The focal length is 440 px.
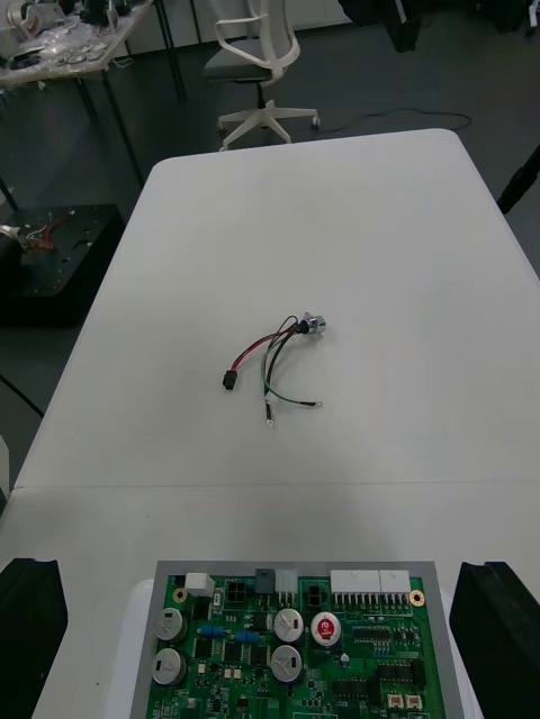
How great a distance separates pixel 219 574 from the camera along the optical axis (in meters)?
0.304

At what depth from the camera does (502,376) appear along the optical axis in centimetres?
56.0

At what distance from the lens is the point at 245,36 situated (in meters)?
2.409

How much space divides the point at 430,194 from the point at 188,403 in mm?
626

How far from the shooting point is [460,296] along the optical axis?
663 millimetres

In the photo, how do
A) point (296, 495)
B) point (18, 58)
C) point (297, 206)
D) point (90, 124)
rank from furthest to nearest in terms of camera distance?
1. point (90, 124)
2. point (18, 58)
3. point (297, 206)
4. point (296, 495)

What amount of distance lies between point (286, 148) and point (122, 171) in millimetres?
1983

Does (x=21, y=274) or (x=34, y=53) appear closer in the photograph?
(x=21, y=274)

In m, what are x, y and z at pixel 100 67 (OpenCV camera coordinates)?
(-0.723, -1.301, 1.939)

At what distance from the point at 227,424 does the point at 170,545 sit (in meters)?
0.161

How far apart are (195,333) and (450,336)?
37.4cm

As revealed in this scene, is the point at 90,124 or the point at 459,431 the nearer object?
the point at 459,431

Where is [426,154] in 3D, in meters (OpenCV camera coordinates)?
(0.358, -0.453, 0.962)

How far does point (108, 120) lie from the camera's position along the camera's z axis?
328.0 cm

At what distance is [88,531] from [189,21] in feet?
15.800

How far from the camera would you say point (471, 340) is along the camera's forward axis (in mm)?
605

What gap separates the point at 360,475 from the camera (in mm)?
500

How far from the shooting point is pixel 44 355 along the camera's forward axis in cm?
180.3

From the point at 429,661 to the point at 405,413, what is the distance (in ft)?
1.041

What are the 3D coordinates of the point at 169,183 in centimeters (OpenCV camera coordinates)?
(-22.3, -41.8, 103.8)

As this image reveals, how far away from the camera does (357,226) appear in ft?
2.674

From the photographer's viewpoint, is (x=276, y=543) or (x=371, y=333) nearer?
(x=276, y=543)

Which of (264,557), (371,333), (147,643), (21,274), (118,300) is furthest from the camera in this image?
(21,274)
